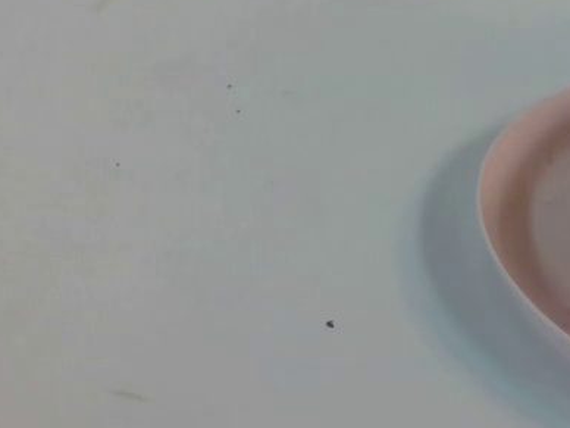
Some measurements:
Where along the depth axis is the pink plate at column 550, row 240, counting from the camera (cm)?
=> 31.9
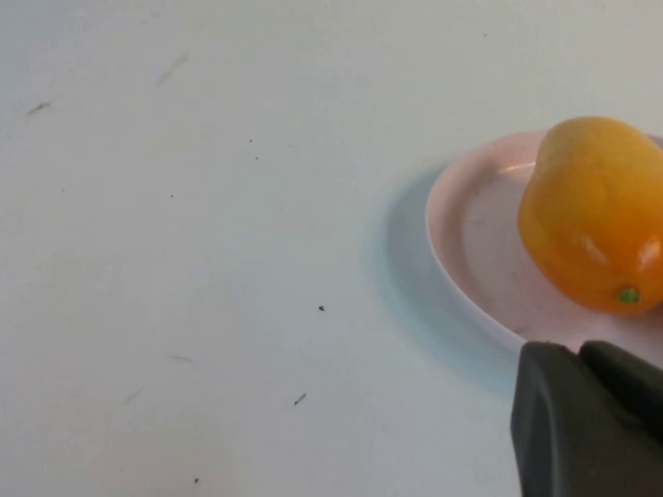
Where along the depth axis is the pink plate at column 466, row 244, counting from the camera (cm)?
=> 32.7
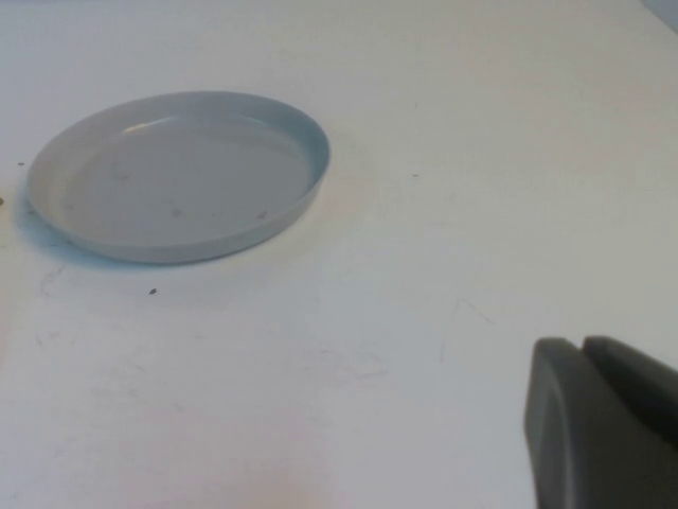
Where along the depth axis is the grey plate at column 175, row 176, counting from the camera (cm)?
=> 43.3
